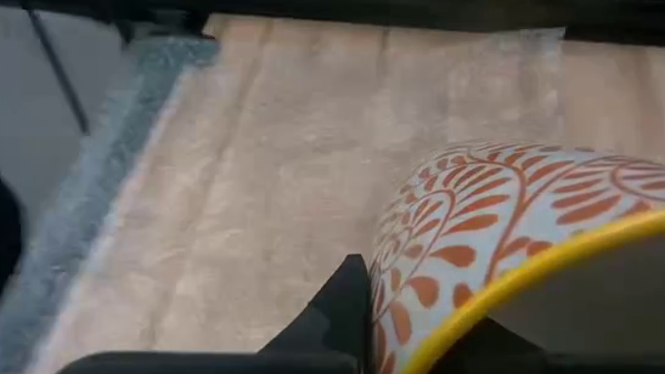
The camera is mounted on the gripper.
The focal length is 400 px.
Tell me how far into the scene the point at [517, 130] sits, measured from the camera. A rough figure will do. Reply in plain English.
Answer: The depth of the point at [517, 130] is 245 millimetres.
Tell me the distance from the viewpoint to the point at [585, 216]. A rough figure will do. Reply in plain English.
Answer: Measured from the camera, the point at [585, 216] is 58 millimetres away.
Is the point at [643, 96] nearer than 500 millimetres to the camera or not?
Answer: yes
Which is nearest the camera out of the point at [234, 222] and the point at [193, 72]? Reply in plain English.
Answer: Of the point at [234, 222] and the point at [193, 72], the shallower in depth is the point at [234, 222].
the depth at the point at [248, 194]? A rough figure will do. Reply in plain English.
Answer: The distance from the camera to the point at [248, 194] is 229 millimetres.
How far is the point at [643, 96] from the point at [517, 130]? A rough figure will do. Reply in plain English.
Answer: The actual distance between the point at [643, 96] and the point at [517, 130] is close to 91 millimetres.
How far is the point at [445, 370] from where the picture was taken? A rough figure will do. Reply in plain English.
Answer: The distance from the camera to the point at [445, 370] comes out to 56 millimetres.
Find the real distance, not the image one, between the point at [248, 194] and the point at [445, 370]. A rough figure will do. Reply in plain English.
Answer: The 3D distance between the point at [248, 194] and the point at [445, 370] comes to 186 millimetres.
